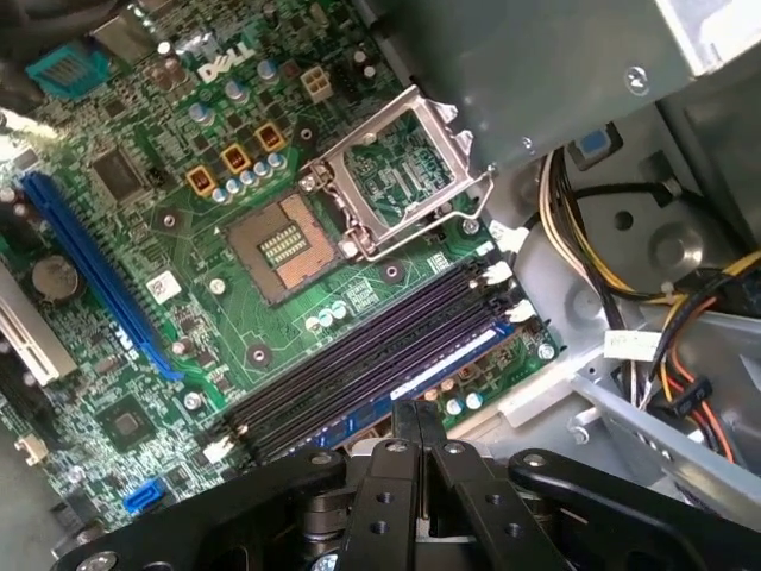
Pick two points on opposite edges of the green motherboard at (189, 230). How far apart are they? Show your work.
Physical size ≈ 15.5 cm
Edge pixels: (75, 101), (302, 359)
Size in pixels = √((302 - 75)² + (359 - 101)²) = 344 px
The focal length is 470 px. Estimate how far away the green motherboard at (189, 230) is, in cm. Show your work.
Depth = focal length · physical size / size in pixels = 470 · 15.5 / 344 = 21.2 cm
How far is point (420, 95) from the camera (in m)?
0.19
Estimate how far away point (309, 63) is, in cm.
21.2
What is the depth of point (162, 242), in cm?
21.6
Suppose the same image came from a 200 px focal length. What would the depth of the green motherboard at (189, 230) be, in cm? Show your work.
Depth = focal length · physical size / size in pixels = 200 · 15.5 / 344 = 9.0 cm
